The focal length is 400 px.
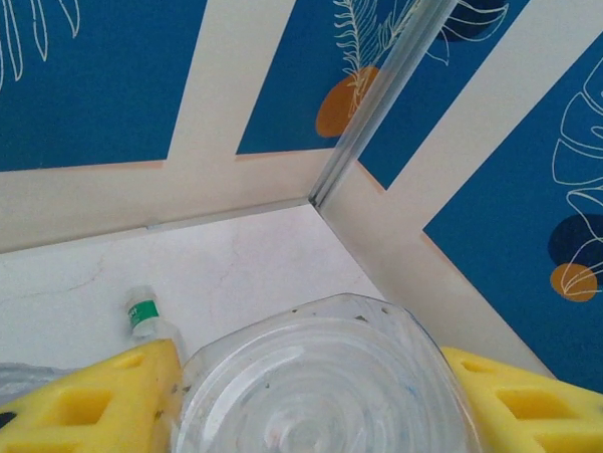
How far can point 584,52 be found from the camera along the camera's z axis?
1.763ft

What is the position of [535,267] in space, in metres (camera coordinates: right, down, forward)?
(0.379, 0.067, 0.633)

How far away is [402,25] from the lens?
675 mm

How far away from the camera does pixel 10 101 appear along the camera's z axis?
41.2 cm

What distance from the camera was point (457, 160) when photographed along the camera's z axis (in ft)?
2.288

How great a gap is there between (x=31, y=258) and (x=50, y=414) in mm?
585

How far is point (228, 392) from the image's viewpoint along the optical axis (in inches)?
3.16

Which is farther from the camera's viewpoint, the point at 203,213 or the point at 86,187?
the point at 203,213

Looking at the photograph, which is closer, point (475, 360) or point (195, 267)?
point (475, 360)

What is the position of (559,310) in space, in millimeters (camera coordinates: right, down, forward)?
(409, 133, 618)

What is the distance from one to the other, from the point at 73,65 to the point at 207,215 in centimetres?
38.1

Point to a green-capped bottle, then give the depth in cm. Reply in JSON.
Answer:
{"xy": [144, 317], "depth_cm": 50.4}

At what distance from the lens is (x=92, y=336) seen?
0.508m

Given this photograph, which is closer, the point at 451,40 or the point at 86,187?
the point at 86,187

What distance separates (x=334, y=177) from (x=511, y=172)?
0.371 metres

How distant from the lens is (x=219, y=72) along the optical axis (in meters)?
0.535

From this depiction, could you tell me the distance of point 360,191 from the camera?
86.4 cm

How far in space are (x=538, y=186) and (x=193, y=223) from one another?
0.585m
